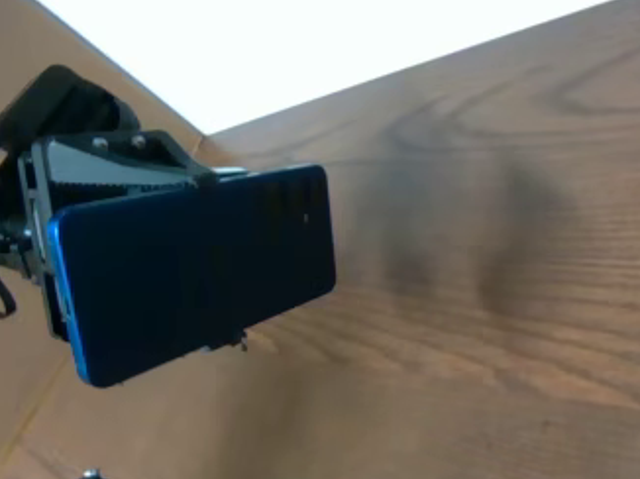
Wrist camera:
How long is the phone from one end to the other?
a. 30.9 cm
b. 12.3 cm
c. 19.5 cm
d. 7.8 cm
b

